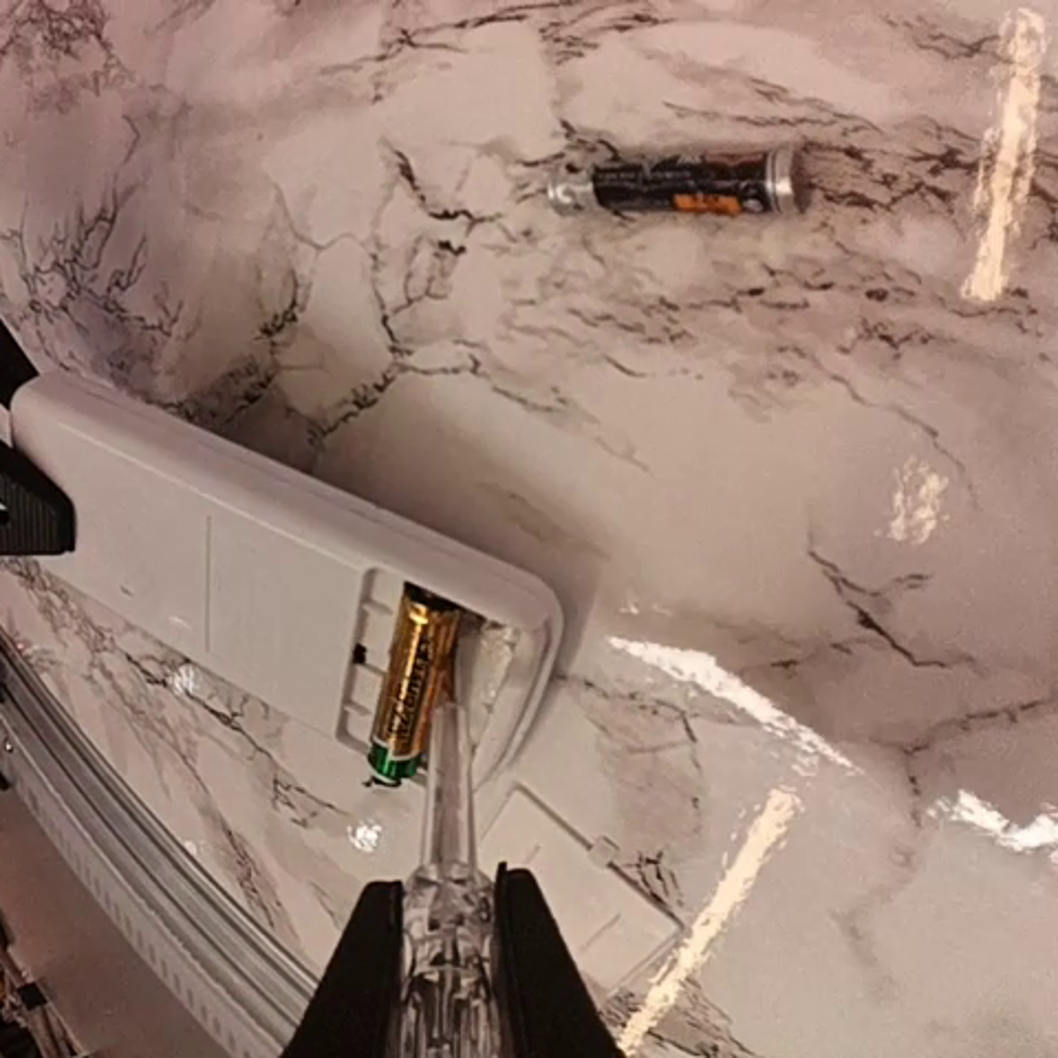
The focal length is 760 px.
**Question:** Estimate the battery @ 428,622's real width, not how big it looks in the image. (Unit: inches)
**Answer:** 0.4 in

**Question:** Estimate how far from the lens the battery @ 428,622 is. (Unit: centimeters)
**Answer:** 13.2 cm

